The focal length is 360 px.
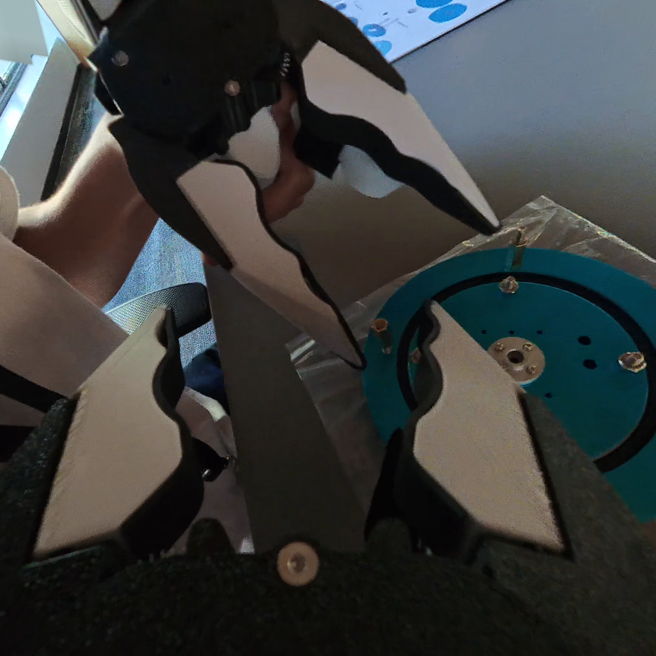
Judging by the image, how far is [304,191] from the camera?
0.639 feet

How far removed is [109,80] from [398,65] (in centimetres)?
30.6

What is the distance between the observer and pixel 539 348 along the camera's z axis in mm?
147

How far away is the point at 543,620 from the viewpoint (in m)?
0.050

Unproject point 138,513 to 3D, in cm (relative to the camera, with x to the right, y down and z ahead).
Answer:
(-3.3, 3.2, 5.9)

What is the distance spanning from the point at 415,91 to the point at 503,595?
36.4cm

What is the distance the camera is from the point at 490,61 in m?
0.313

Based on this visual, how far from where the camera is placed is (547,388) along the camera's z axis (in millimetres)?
138

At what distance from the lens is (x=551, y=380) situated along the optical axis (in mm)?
139

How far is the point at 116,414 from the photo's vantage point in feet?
0.254

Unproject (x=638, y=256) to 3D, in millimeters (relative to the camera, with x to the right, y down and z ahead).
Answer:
(148, -34, 186)

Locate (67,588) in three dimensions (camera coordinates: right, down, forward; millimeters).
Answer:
(-38, 38, 48)

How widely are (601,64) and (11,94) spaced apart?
3.929 metres

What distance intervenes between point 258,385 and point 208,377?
6.08 inches

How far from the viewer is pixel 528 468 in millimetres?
72

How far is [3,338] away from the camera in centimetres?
17.4

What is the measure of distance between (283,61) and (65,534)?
0.556ft

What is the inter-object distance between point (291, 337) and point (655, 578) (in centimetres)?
17.6
